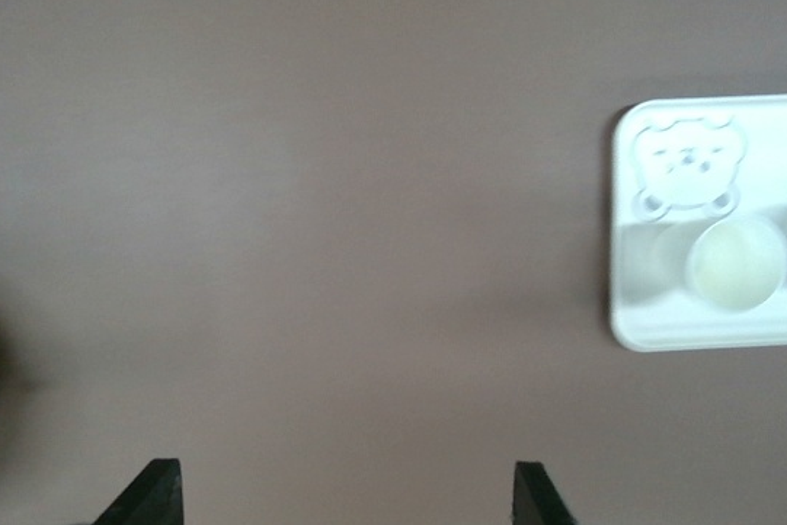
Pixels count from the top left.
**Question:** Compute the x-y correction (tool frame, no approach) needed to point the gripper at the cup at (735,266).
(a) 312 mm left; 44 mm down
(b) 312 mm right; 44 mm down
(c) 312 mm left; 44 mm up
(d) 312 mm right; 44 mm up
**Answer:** (d) 312 mm right; 44 mm up

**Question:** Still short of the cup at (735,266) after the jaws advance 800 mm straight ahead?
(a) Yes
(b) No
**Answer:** (b) No

